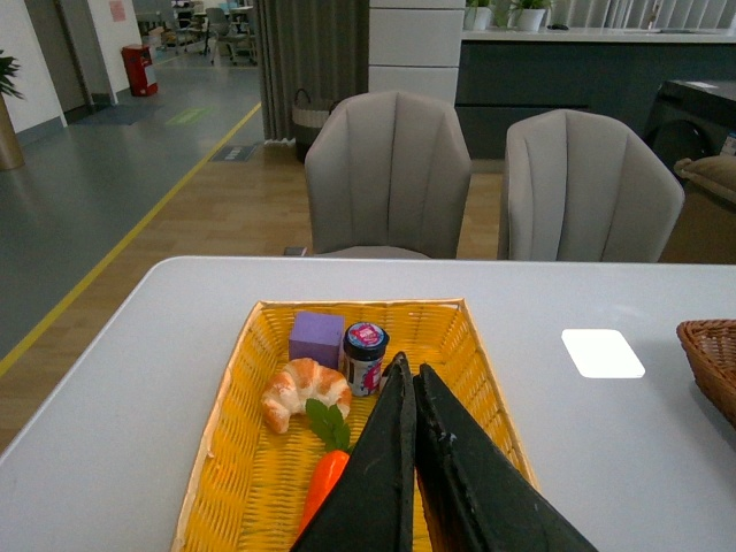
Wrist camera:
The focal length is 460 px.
depth check: the yellow tray at <235, 391> vs pixel <156, 535>, which is farther
Reply in plain English. -> The yellow tray at <235, 391>, by depth.
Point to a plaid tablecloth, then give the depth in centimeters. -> No plaid tablecloth in view, so I can't say.
